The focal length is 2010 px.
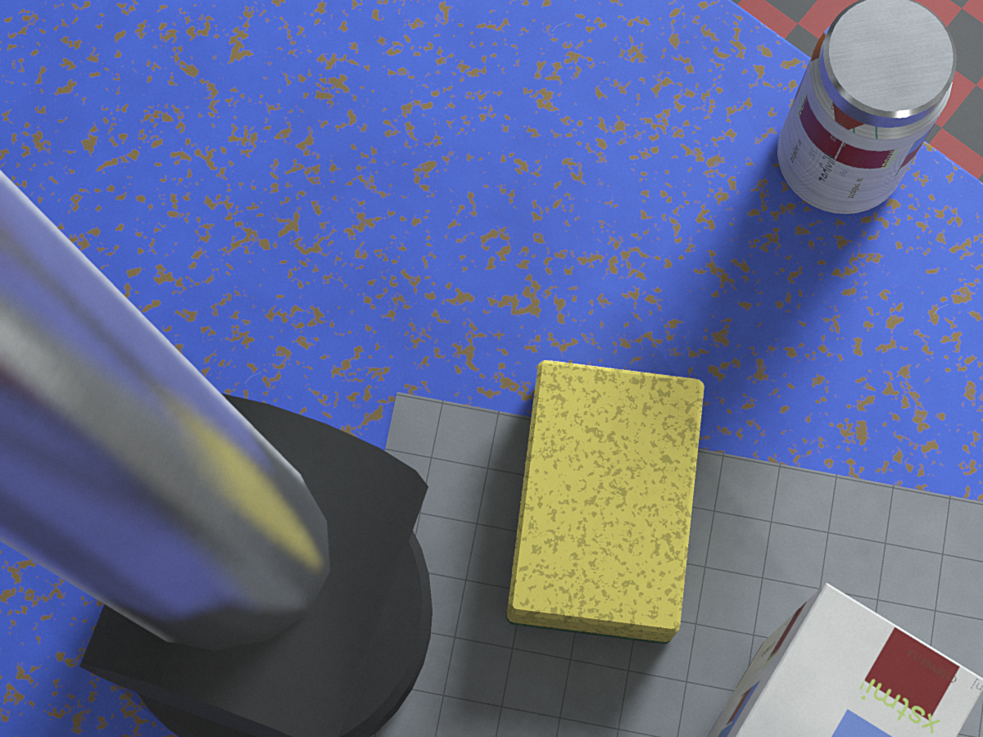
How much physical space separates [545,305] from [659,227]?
66mm

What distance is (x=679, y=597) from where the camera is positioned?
0.86m

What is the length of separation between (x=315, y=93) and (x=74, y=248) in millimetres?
429

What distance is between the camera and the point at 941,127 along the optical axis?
195.1 centimetres

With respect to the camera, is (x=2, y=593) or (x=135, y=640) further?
(x=2, y=593)

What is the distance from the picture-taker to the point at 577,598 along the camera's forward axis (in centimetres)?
86.0

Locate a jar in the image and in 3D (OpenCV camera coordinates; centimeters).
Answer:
(866, 104), at (15.6, -11.0, 83.4)

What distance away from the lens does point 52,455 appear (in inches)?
21.14

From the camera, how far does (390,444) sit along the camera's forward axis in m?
0.91

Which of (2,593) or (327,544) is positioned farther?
(2,593)

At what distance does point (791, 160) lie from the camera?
924 millimetres

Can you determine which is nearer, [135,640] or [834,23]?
[135,640]

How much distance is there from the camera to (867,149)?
2.833ft

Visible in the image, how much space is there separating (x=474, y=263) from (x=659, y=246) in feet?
0.28

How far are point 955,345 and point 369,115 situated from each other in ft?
0.97

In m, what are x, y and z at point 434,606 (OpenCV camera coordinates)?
(-0.025, 0.106, 0.893)

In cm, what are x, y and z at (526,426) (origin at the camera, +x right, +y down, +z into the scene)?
(1.6, 2.6, 91.6)

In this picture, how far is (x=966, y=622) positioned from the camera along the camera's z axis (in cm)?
89.5
